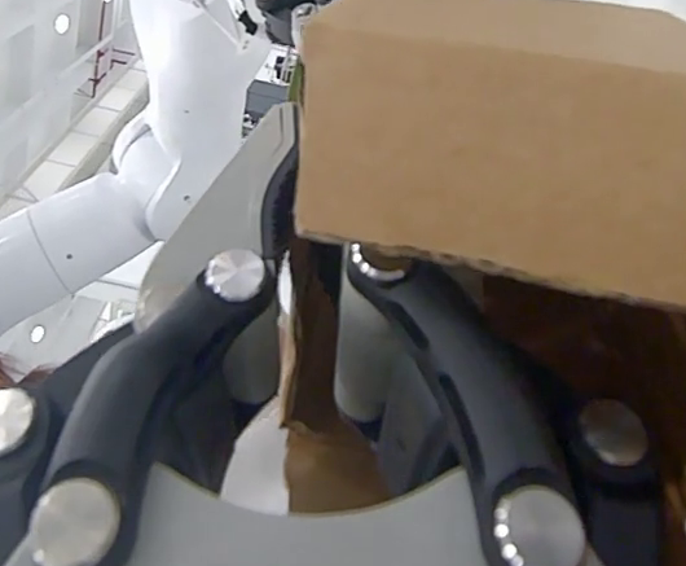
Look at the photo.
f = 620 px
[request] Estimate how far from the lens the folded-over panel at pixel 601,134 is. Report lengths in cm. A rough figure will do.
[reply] 8 cm
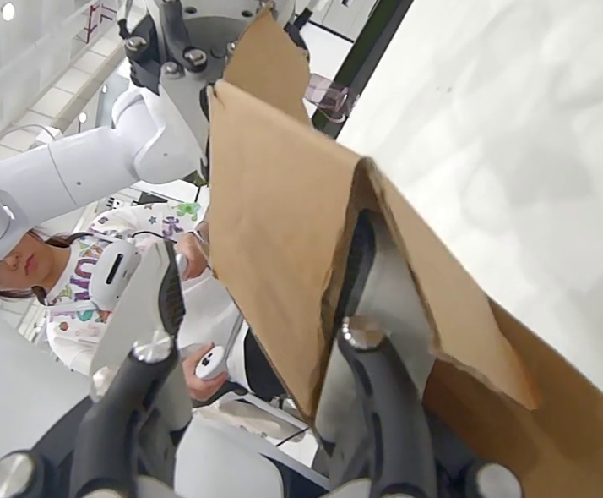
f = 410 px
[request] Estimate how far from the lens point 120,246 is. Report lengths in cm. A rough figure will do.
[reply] 85 cm
